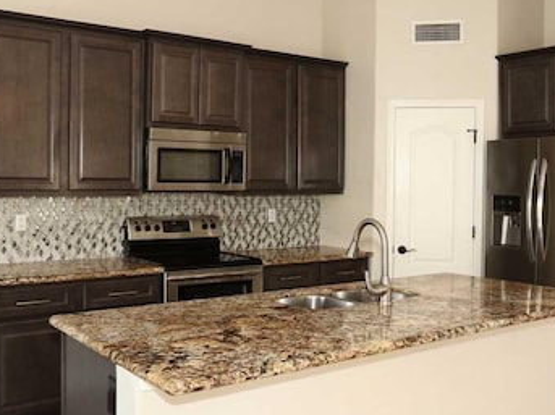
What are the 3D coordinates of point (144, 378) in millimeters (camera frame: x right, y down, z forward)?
(-375, 484, 1936)

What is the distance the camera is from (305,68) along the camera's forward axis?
5.39 meters

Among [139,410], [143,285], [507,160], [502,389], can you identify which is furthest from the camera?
[507,160]

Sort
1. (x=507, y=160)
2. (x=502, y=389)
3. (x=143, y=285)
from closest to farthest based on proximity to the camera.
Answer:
1. (x=502, y=389)
2. (x=143, y=285)
3. (x=507, y=160)

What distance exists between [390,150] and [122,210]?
2.14 m

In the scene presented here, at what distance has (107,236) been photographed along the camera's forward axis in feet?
15.5

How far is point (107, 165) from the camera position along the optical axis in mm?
4347

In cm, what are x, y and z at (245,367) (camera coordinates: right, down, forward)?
(-10, 47, 203)

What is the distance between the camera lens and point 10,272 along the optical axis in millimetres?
4001

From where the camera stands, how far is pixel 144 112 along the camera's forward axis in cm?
448

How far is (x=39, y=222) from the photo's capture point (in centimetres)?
444

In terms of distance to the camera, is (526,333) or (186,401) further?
(526,333)

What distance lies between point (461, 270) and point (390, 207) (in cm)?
73

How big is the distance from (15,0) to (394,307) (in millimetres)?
3084

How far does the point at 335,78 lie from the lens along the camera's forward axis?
5.58 meters

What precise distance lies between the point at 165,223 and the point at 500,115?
273cm

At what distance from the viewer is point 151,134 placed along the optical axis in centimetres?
447

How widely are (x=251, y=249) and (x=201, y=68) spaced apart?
5.05 ft

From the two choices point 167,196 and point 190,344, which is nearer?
point 190,344

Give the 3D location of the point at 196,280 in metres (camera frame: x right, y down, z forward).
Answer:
(-0.53, 0.47, 4.44)

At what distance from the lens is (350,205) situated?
18.5 ft

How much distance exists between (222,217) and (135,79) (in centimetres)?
134
